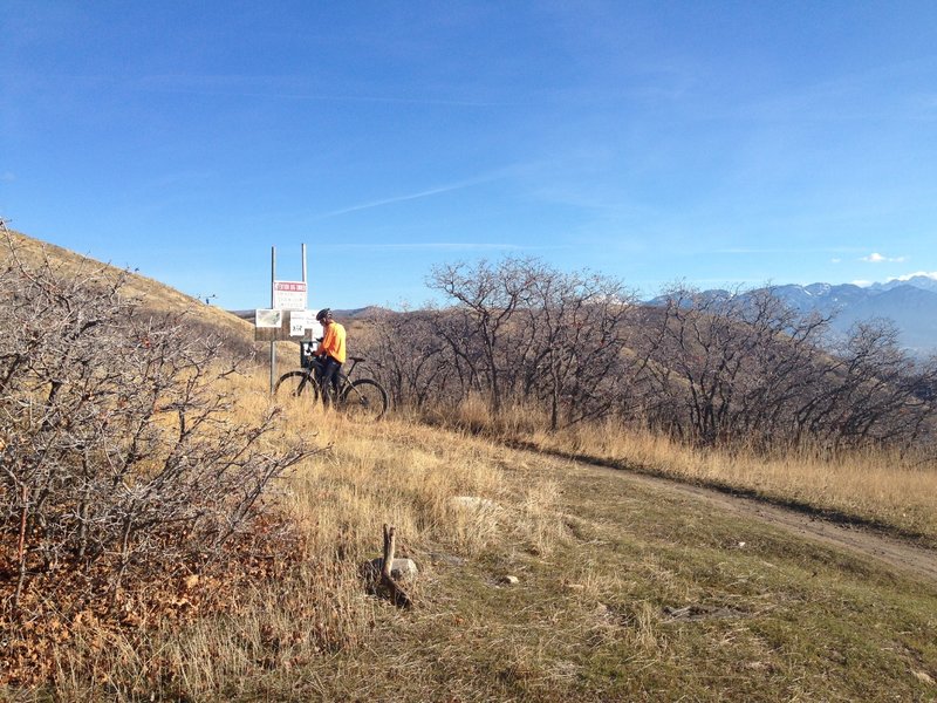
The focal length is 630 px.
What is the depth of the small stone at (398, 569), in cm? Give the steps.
Opposite edges: (364, 569), (418, 569)
Actual span ≈ 34.3 cm
Apparent span = 418 - 364 = 54 px
Distance from the camera = focal length × actual span / apparent span = 630 × 34.3 / 54 = 400.2 cm
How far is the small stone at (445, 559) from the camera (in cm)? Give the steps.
Opposite edges: (429, 555), (465, 562)
Actual span ≈ 25.9 cm
Apparent span = √((465 - 429)² + (562 - 555)²) = 37 px
Distance from the camera = focal length × actual span / apparent span = 630 × 25.9 / 37 = 441.0 cm
